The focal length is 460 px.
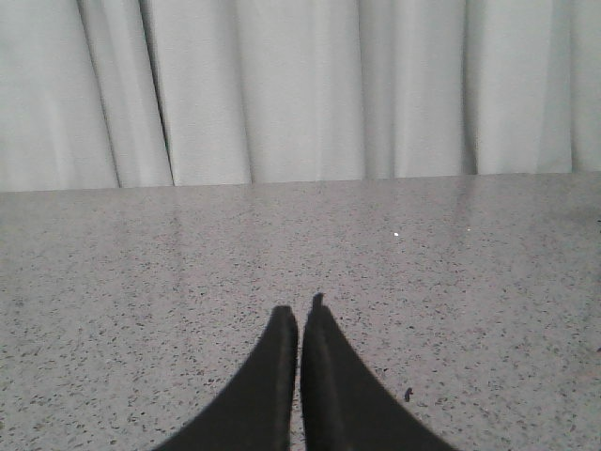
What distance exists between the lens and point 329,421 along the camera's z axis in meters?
0.068

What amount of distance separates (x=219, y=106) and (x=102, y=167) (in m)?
0.182

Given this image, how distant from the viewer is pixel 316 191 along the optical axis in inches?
23.35

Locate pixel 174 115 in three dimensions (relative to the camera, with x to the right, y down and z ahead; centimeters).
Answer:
(-16.4, -11.9, 60.0)

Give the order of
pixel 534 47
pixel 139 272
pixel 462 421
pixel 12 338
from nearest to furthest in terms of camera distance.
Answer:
pixel 462 421, pixel 12 338, pixel 139 272, pixel 534 47

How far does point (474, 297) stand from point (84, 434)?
26.0cm

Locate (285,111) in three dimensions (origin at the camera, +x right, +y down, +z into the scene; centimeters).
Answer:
(-2.1, -13.0, 63.0)

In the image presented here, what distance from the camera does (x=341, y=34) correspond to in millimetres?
565

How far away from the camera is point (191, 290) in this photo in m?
0.360

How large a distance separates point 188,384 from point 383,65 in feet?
1.590

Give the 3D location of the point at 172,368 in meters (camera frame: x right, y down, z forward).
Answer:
(-0.075, 0.095, 0.273)

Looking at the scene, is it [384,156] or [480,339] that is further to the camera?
[384,156]

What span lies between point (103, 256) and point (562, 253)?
40.8cm

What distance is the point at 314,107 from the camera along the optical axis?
0.605 meters

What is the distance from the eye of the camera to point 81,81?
1.927 feet

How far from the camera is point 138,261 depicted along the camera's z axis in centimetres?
41.5

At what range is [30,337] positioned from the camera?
311 mm

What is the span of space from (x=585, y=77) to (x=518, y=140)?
13.1 cm

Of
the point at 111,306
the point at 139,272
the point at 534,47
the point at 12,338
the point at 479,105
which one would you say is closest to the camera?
the point at 12,338

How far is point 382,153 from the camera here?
654mm

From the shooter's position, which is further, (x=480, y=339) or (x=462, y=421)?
(x=480, y=339)

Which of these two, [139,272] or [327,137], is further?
[327,137]

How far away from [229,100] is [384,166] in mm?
234
